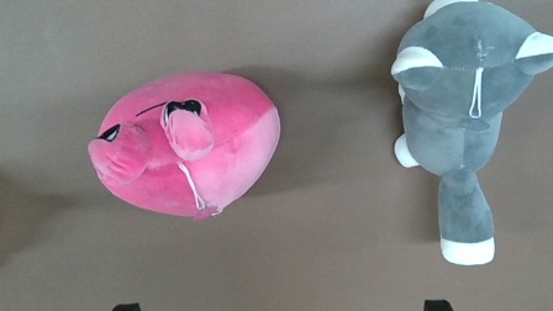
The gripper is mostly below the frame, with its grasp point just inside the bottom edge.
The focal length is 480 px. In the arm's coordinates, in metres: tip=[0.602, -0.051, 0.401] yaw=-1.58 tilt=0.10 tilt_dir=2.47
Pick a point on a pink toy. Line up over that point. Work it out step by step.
Pink toy: at (187, 141)
Where the gripper would land: (324, 119)
Error right in the picture ≈ -0.099 m
Error up in the picture ≈ 0.015 m (measured parallel to the ground, though from here the point appears below the landing spot)
Picture right, in the arm's axes = (cos(yaw), sin(yaw)) = (cos(-1.58), sin(-1.58)) = (-0.009, -1.000)
Picture up, in the arm's axes = (-sin(yaw), cos(yaw)) = (1.000, -0.009)
Move = error right * picture right + error up * picture up = -0.099 * (-0.009, -1.000) + 0.015 * (1.000, -0.009) = (0.016, 0.099) m
New position = tip + move = (0.602, -0.051) + (0.016, 0.099) = (0.618, 0.048) m
Distance to move = sqrt(0.016^2 + 0.099^2) = 0.100 m
Lined up to begin with (within 0.02 m)? 0.100 >= 0.02, so no
